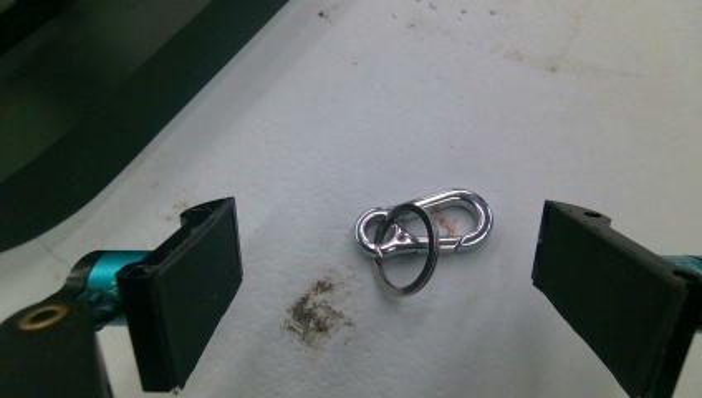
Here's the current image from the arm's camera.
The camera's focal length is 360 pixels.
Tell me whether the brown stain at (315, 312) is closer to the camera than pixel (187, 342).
Nope
